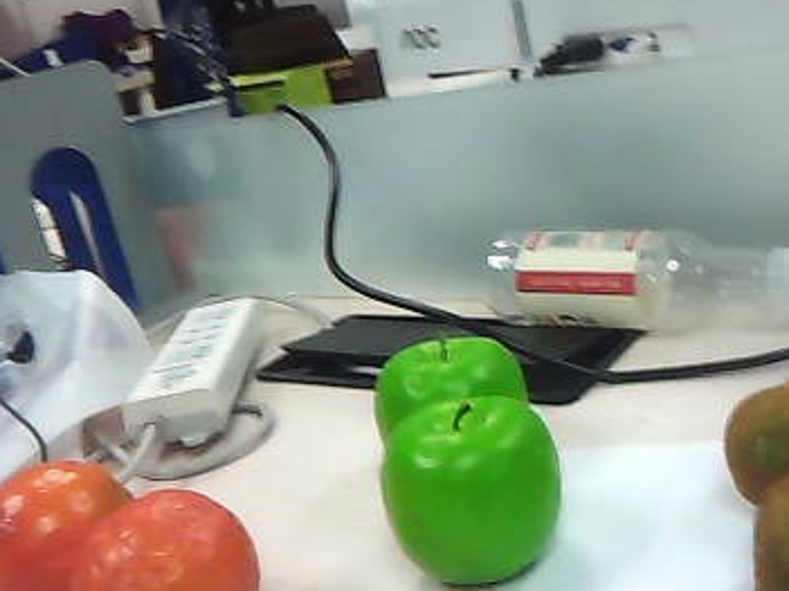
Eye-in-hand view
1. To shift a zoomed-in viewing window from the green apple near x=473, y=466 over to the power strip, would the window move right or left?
left
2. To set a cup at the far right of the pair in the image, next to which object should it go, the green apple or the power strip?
the green apple
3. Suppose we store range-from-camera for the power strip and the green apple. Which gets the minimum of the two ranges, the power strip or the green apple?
the green apple
